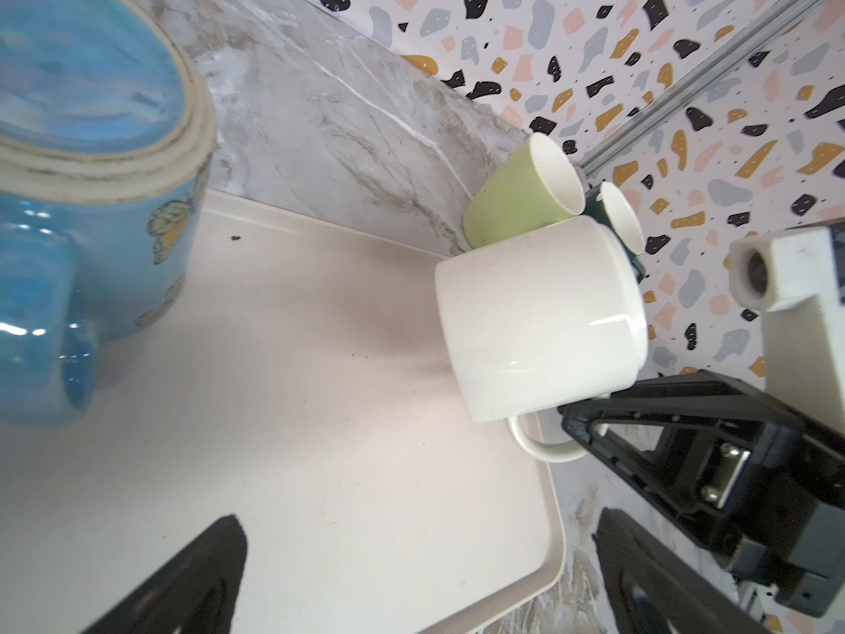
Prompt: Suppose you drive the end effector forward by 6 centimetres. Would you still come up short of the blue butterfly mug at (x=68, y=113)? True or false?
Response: false

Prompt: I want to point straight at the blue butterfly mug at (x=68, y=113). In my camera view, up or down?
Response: up

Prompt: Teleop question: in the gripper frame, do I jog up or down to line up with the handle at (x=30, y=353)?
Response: up

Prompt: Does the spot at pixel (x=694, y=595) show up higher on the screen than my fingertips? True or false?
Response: false

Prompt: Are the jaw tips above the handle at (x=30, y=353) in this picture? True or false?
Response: false

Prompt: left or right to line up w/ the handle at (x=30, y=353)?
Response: left

